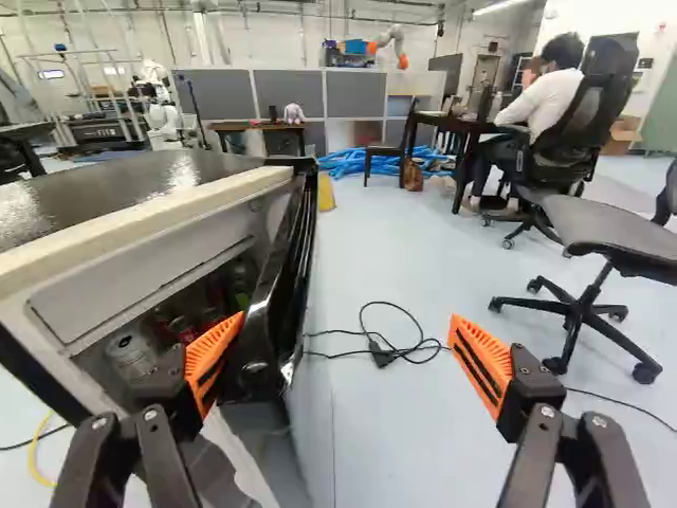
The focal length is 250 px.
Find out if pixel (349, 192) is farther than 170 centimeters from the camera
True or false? True
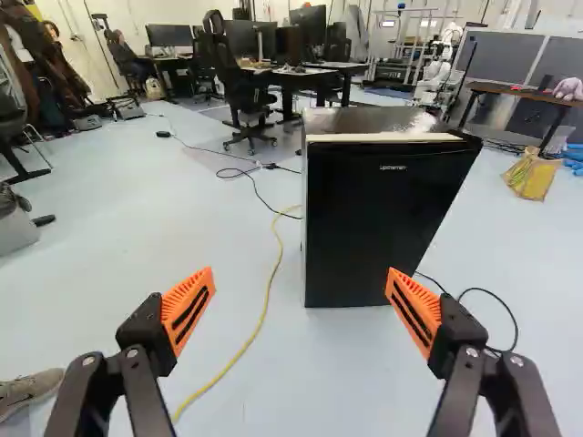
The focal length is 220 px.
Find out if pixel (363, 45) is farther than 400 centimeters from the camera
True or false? True
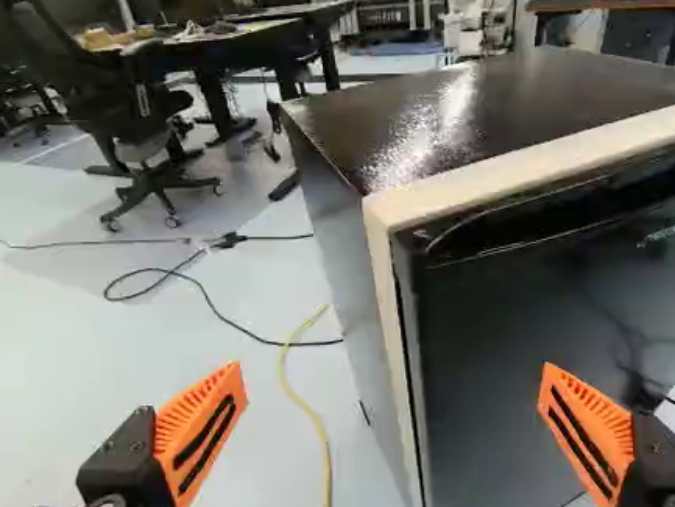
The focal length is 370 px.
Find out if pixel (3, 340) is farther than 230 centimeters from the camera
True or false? False
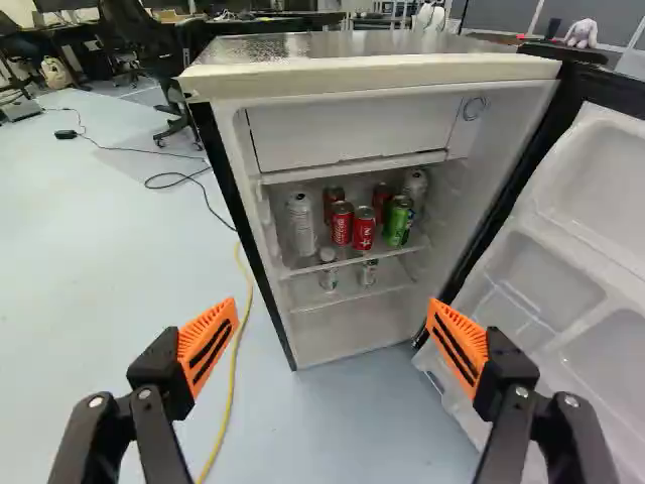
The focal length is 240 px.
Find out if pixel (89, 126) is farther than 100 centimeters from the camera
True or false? True
